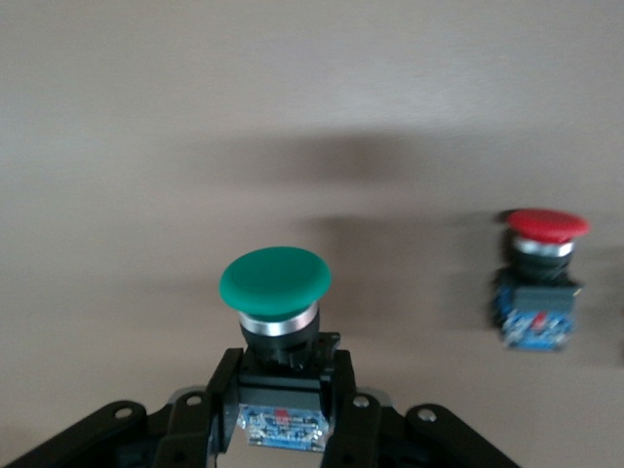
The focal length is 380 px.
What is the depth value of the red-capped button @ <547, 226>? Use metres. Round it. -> 0.20 metres
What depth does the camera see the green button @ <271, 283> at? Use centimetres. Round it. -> 13 centimetres
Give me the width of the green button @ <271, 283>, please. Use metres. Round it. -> 0.04 metres
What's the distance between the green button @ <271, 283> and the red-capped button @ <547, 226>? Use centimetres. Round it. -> 15 centimetres
